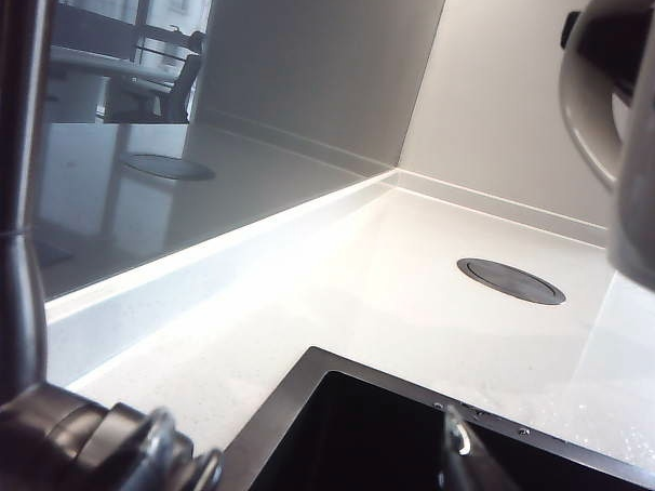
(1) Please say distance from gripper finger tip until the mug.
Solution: about 7.7 cm
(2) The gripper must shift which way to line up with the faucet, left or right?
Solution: left
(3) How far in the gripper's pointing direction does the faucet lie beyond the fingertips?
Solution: about 3.0 cm
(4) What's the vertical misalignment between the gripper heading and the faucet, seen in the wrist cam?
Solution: 4.3 cm down
